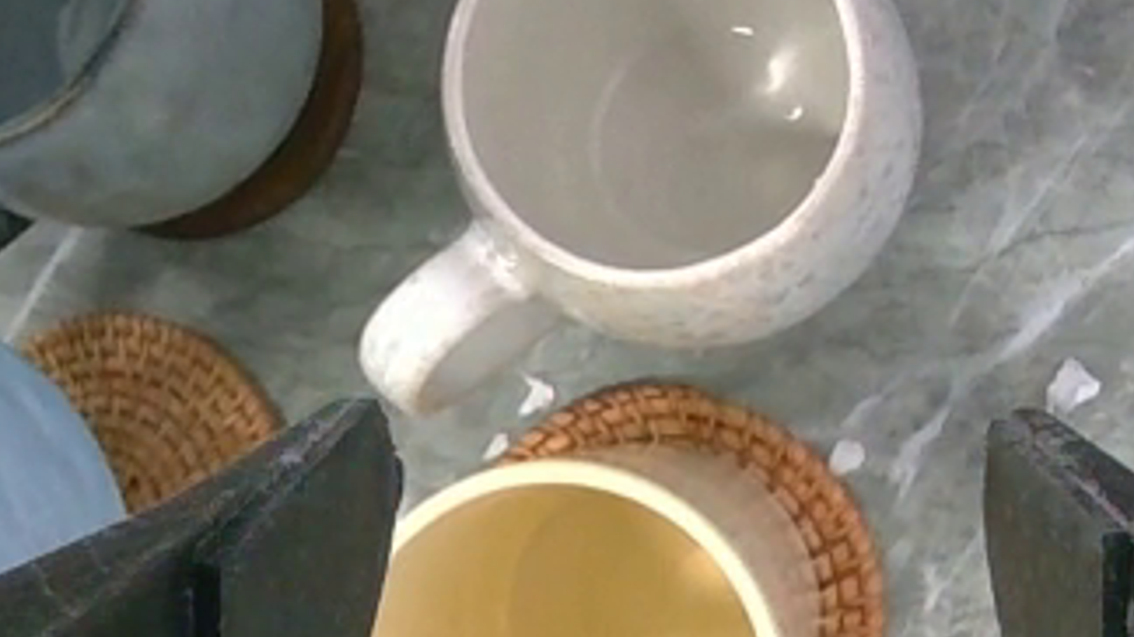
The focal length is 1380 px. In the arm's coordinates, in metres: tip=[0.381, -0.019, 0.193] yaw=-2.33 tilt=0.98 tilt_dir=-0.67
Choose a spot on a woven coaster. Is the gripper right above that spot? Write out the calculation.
Woven coaster: at (631, 414)
Spot straight below the gripper: (829, 401)
Gap right in the image: about -0.048 m
Gap up in the image: about -0.003 m
Image right, in the arm's axes = (cos(yaw), sin(yaw)) = (cos(-2.33), sin(-2.33)) = (-0.688, -0.725)
Image up, in the arm's axes = (-sin(yaw), cos(yaw)) = (0.725, -0.688)
Move = gap right * image right + gap up * image up = -0.048 * (-0.688, -0.725) + (-0.003) * (0.725, -0.688) = (0.031, 0.037) m
Target = tip + move = (0.381, -0.019) + (0.031, 0.037) = (0.412, 0.018) m
Length of the move = sqrt(0.031^2 + 0.037^2) = 0.048 m
Lined up (within 0.02 m)? 0.048 >= 0.02, so no
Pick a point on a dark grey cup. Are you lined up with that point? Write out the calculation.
Dark grey cup: at (57, 12)
Spot straight below the gripper: (829, 401)
Gap right in the image: about -0.191 m
Gap up in the image: about 0.096 m
Image right, in the arm's axes = (cos(yaw), sin(yaw)) = (cos(-2.33), sin(-2.33)) = (-0.688, -0.725)
Image up, in the arm's axes = (-sin(yaw), cos(yaw)) = (0.725, -0.688)
Move = gap right * image right + gap up * image up = -0.191 * (-0.688, -0.725) + 0.096 * (0.725, -0.688) = (0.201, 0.072) m
Target = tip + move = (0.381, -0.019) + (0.201, 0.072) = (0.582, 0.053) m
Length of the move = sqrt(0.201^2 + 0.072^2) = 0.214 m
Lined up (within 0.02 m)? 0.214 >= 0.02, so no
